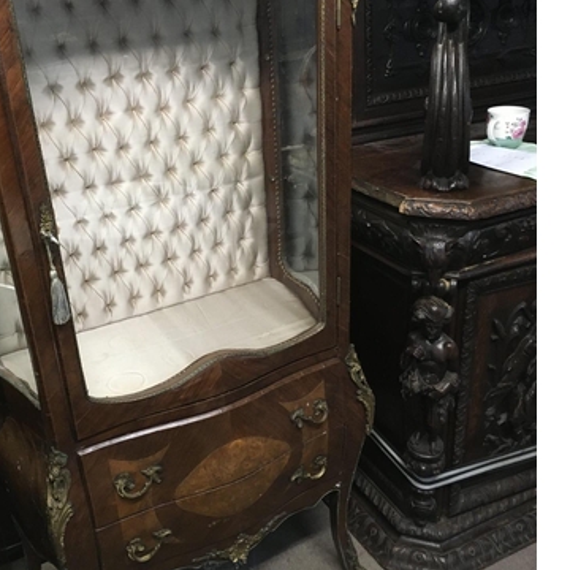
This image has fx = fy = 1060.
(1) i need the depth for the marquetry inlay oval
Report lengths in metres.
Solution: 2.10m
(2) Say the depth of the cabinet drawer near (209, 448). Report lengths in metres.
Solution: 2.06m
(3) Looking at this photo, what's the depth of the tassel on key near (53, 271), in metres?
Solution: 1.82m
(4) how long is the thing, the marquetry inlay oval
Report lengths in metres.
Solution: 0.25m
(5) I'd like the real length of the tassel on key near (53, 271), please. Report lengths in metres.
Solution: 0.20m
